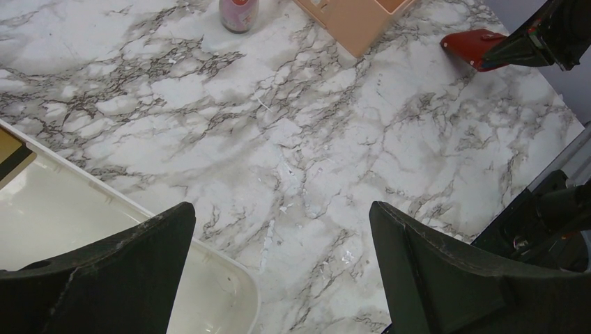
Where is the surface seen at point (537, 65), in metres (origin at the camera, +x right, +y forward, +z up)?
(0.314, 0.392, 0.138)

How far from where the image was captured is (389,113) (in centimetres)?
44.2

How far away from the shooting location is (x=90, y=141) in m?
0.30

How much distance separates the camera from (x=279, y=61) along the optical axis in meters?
0.41

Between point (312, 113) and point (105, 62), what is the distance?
248 millimetres

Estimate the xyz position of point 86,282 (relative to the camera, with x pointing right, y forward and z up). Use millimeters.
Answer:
(-50, 71, -26)

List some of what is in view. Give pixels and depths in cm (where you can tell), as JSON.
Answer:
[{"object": "card holder", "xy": [474, 47], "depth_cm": 47.4}, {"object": "white tray", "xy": [105, 230]}]

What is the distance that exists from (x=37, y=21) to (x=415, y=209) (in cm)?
49.8

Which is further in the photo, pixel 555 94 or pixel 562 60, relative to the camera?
pixel 555 94

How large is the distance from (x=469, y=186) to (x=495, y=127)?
13.8cm

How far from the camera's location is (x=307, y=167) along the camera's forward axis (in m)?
0.37

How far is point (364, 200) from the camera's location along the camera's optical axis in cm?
38.2

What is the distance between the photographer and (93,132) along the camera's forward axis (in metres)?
0.31

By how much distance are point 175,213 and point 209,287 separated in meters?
0.20

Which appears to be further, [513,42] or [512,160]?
[512,160]

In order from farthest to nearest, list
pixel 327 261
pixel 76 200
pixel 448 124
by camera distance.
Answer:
pixel 448 124 → pixel 327 261 → pixel 76 200

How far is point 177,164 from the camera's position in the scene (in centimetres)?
32.4

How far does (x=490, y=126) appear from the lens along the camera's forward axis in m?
0.50
